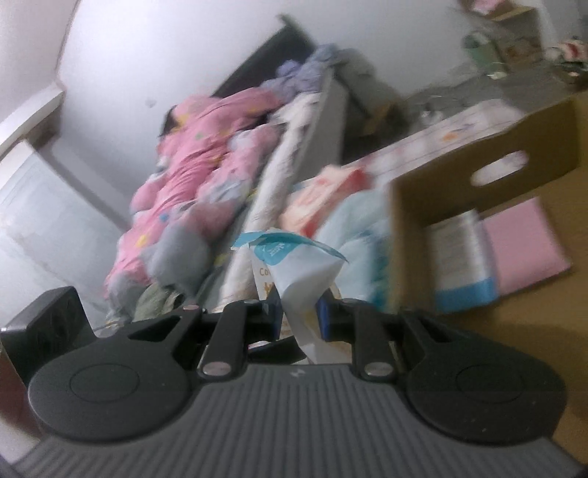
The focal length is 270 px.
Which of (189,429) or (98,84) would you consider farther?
(98,84)

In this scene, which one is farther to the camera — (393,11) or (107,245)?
(107,245)

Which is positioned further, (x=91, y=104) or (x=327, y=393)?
(x=91, y=104)

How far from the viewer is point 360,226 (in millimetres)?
346

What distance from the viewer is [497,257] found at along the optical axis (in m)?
0.248

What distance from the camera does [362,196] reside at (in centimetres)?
39.3

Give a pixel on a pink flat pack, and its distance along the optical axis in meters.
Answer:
[522, 239], 0.233 meters

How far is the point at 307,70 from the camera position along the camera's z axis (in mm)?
1445

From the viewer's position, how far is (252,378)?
0.054 metres

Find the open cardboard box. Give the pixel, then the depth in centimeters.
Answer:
(459,191), 30.4 centimeters

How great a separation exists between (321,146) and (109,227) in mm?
2754

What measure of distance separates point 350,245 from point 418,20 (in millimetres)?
1793

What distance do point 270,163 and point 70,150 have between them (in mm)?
3959

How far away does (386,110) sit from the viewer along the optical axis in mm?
1416

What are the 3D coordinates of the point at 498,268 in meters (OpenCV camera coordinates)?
(0.218, 0.044, 0.240)

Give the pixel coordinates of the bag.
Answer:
[294,268]

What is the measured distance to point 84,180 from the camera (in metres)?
3.026

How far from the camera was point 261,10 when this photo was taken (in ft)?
4.778

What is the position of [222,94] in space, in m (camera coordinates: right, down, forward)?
(-0.613, -1.069, 1.952)

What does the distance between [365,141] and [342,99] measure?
1.201 ft

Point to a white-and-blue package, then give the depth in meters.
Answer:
[463,265], 0.290 meters
